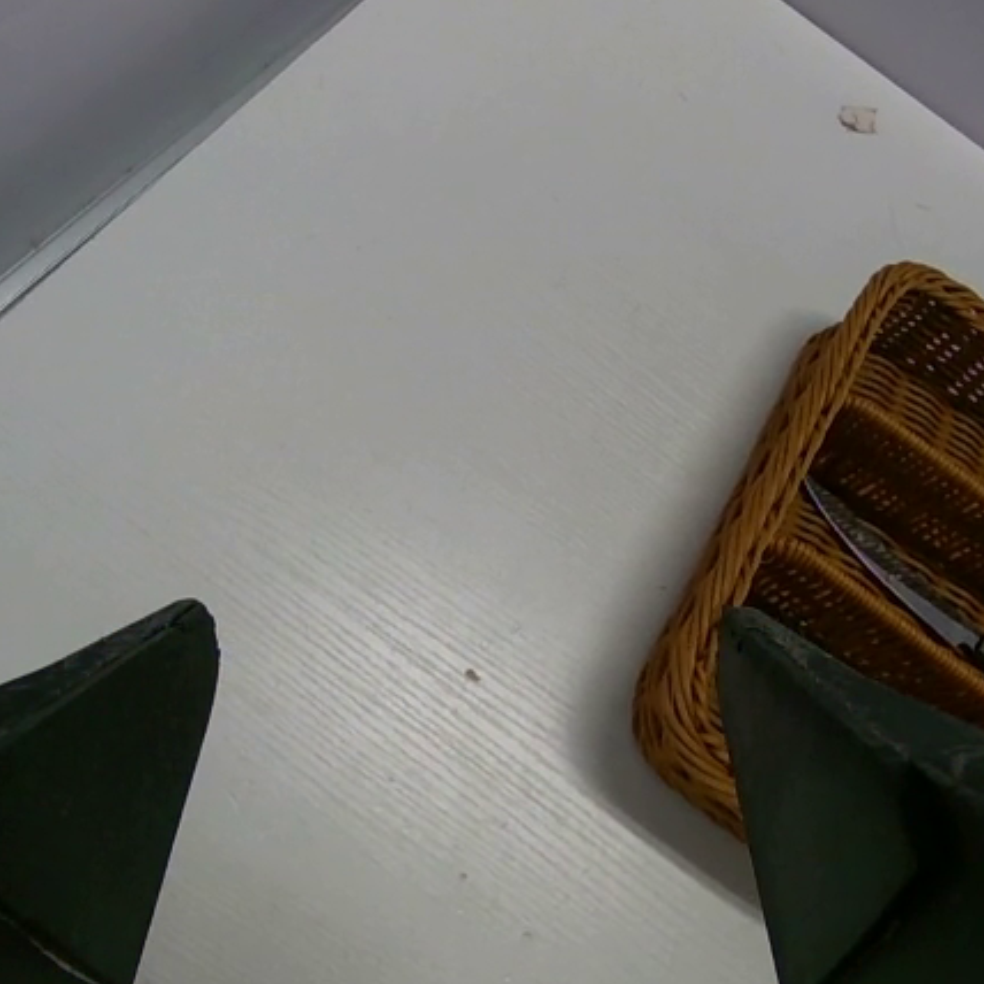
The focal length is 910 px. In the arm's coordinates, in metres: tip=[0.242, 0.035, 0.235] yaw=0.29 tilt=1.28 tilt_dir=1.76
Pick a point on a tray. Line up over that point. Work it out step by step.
Tray: pixel (769, 490)
Where the gripper would land: (313, 769)
Gap right in the picture ≈ 0.172 m
Gap up in the picture ≈ 0.111 m
Picture right, in the arm's axes = (cos(yaw), sin(yaw)) = (cos(0.29), sin(0.29)) = (0.958, 0.286)
Picture up, in the arm's axes = (-sin(yaw), cos(yaw)) = (-0.286, 0.958)
Move = gap right × picture right + gap up × picture up = 0.172 × (0.958, 0.286) + 0.111 × (-0.286, 0.958) = (0.133, 0.156) m
Target = tip + move = (0.242, 0.035) + (0.133, 0.156) = (0.375, 0.191) m
Distance to move = √(0.133² + 0.156²) = 0.205 m
Lined up before moving (within 0.02 m)? 0.205 ≥ 0.02, so no
